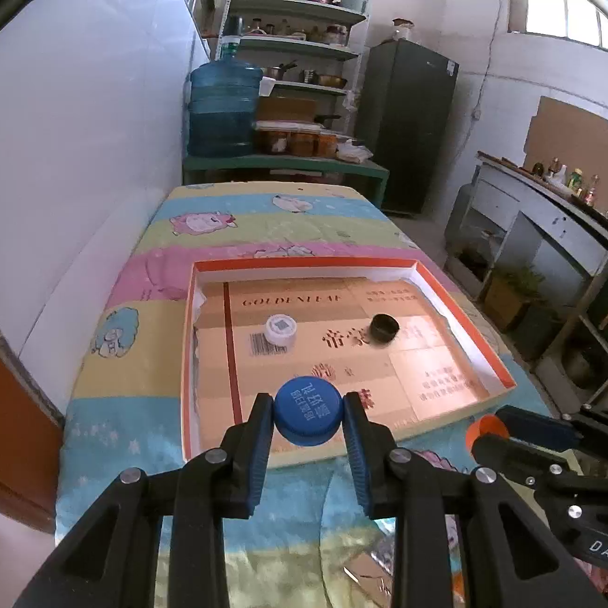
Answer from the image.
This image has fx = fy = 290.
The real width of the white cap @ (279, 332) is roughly 0.028 m.
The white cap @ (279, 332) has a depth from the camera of 0.257 m.
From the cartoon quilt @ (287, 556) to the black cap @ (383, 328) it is 0.229 m.
